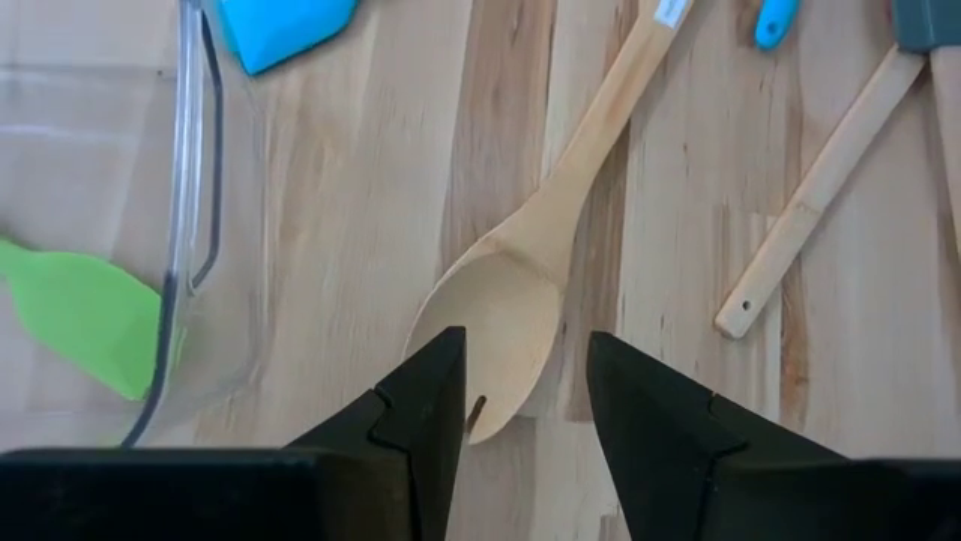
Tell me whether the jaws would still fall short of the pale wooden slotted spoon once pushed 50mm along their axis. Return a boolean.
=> True
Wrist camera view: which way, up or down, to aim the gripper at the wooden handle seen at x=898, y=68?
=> Up from the camera's view.
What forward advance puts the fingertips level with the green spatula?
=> Roughly 82mm ahead of the tips.
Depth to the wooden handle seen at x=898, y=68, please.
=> I'd estimate 272mm.
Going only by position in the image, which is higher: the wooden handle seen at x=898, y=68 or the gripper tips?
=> In the image, the wooden handle seen at x=898, y=68 appears higher than the gripper tips.
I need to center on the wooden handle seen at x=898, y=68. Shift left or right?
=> From what I can see, right.
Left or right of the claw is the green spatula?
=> Hmm, left.
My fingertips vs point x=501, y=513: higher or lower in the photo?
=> In the photo, the fingertips appear higher than point x=501, y=513.
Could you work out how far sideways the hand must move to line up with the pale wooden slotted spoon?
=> For the pale wooden slotted spoon: 4mm left.
